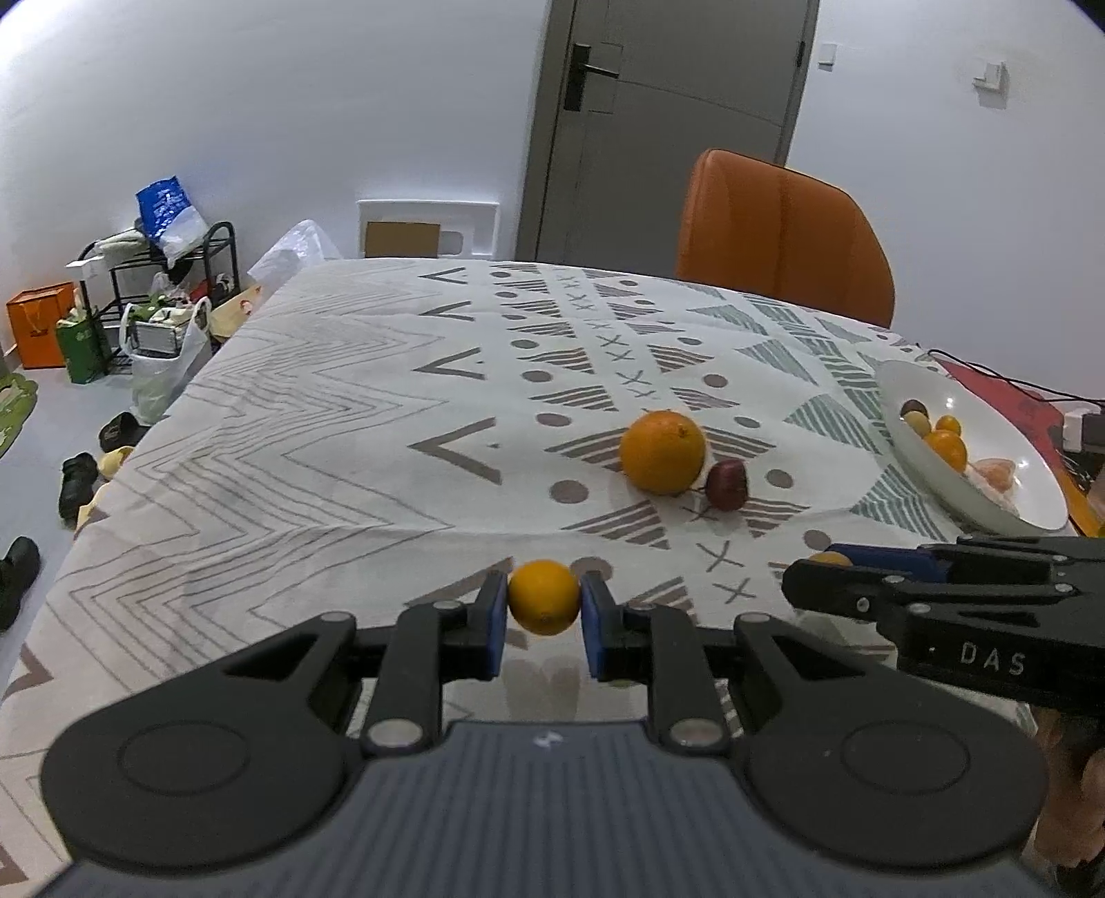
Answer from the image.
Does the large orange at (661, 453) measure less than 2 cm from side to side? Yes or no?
no
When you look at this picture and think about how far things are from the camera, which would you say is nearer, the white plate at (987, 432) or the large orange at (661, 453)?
That's the large orange.
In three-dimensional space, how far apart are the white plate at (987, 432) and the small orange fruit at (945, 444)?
They're about 14.6 cm apart.
